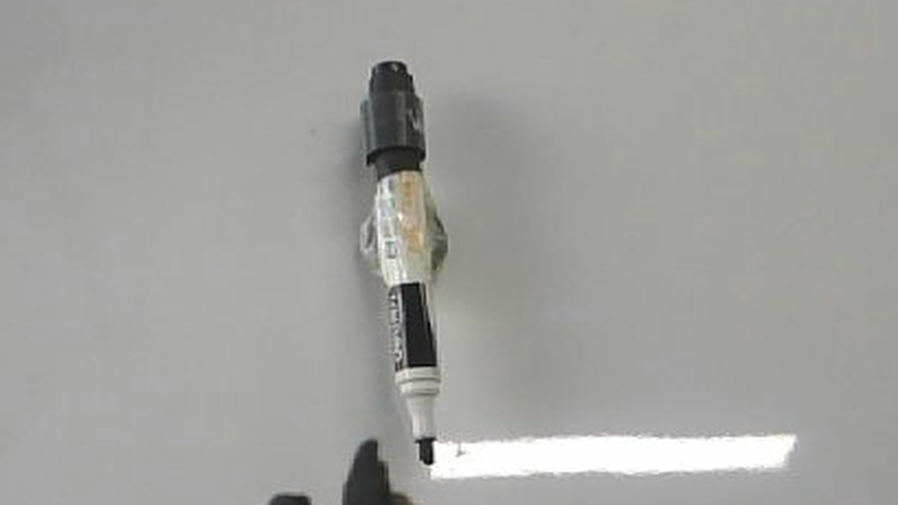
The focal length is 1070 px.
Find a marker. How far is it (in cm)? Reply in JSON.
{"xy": [402, 233], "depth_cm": 35.9}
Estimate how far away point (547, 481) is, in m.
0.364
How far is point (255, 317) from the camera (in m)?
0.378
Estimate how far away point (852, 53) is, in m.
0.391
